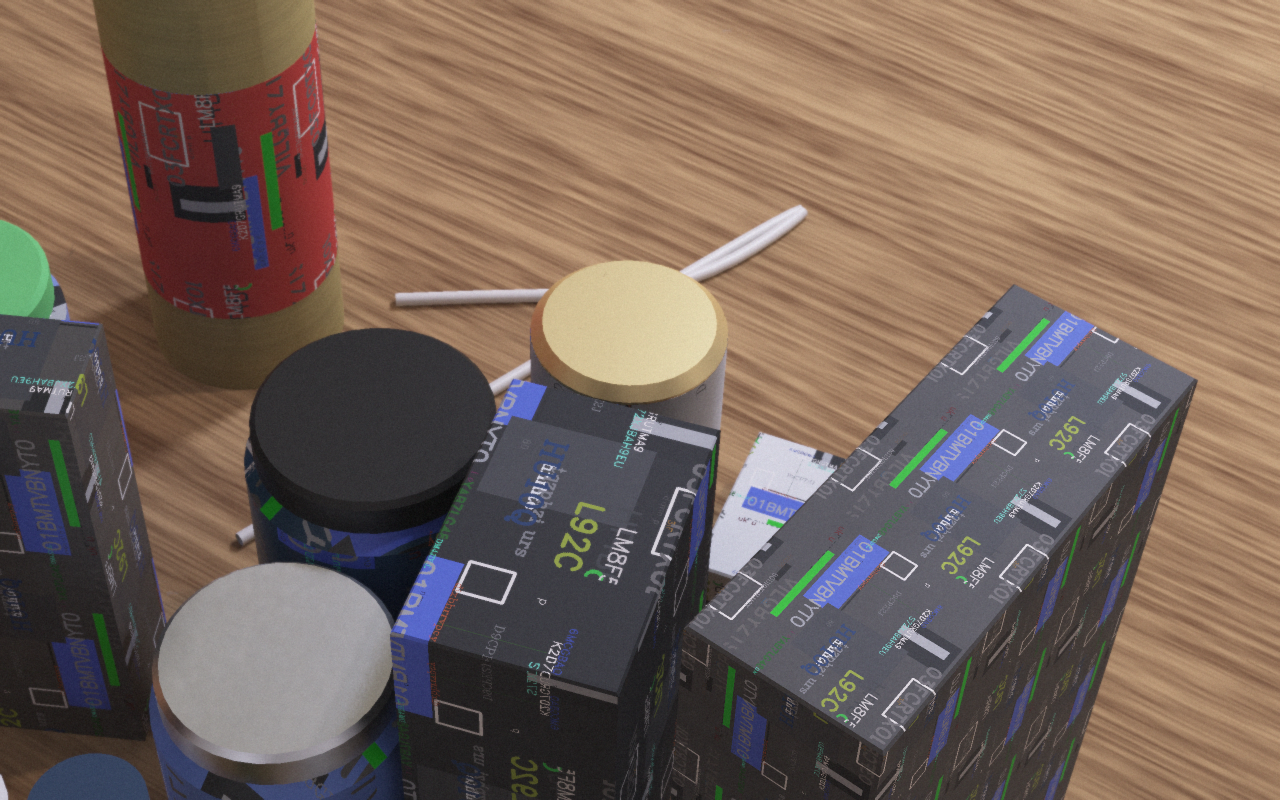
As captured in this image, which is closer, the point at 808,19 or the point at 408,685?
the point at 408,685

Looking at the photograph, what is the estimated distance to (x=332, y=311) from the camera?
872 mm

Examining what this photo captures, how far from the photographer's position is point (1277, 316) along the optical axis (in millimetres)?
914

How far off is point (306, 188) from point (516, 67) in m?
0.219

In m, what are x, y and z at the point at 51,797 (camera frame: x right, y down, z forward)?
(-0.146, 0.099, 0.545)

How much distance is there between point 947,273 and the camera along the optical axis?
3.034 feet

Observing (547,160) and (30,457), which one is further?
(547,160)

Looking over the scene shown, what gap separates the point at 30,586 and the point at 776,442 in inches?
10.92

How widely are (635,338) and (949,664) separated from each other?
0.764ft

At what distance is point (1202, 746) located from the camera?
768 mm

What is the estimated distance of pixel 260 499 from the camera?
2.266 feet

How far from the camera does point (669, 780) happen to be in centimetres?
73.3

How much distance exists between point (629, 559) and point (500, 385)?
26.2cm

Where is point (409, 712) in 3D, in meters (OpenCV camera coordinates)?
(-0.065, 0.089, 0.622)

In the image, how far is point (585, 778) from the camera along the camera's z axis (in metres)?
0.619

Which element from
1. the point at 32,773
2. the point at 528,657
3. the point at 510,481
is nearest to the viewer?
the point at 528,657

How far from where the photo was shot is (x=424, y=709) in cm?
61.9

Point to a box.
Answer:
[557,606]
